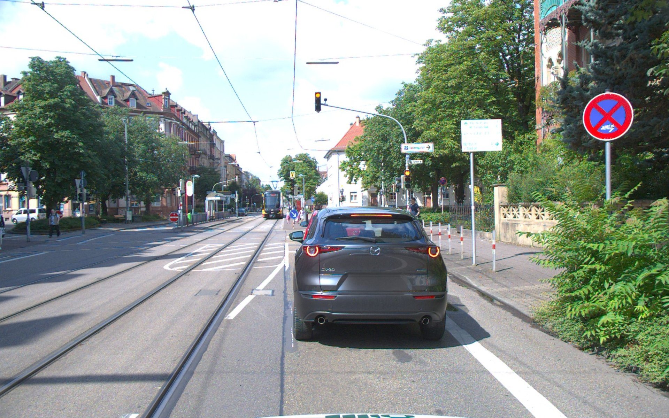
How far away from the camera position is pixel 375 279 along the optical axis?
20.1 ft

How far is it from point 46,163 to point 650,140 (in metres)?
43.9

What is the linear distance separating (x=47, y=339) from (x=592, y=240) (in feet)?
22.3

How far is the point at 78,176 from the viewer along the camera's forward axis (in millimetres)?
48001

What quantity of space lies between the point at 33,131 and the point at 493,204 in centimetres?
3691

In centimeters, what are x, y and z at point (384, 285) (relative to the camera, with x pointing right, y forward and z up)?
(48, 603, -82)

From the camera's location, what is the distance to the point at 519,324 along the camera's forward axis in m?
7.83

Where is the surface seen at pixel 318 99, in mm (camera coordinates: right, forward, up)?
(-987, 25475, 4570)

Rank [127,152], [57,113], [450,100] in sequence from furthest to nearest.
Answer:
[127,152] > [57,113] > [450,100]

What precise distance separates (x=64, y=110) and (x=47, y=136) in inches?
112

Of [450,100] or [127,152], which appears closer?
[450,100]

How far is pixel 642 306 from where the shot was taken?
5.71m

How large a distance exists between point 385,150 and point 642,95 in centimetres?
3589

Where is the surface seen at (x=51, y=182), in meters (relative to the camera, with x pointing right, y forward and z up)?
(-22.92, 44.66, 1.80)

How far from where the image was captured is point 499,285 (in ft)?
37.4

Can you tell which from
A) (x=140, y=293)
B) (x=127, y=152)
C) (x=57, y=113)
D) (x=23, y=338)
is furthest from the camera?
(x=127, y=152)

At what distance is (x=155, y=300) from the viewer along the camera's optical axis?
31.2ft

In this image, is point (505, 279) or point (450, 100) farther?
point (450, 100)

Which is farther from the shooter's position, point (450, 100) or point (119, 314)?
point (450, 100)

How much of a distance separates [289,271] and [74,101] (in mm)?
39575

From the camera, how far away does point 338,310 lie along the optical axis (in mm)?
5975

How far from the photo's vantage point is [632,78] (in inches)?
413

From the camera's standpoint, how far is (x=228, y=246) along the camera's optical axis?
2259cm
